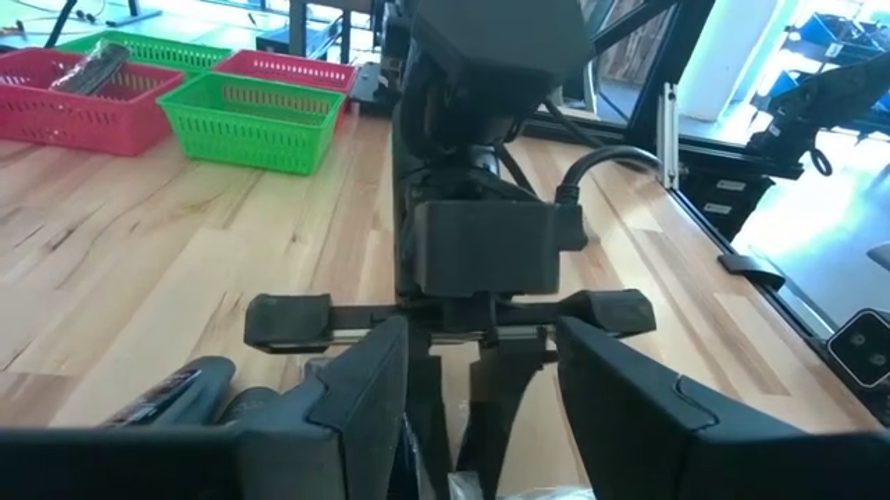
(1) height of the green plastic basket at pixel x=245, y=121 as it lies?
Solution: about 0.055 m
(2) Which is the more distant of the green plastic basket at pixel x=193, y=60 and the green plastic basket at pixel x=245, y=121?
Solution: the green plastic basket at pixel x=193, y=60
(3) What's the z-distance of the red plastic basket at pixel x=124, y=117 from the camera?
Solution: about 0.392 m
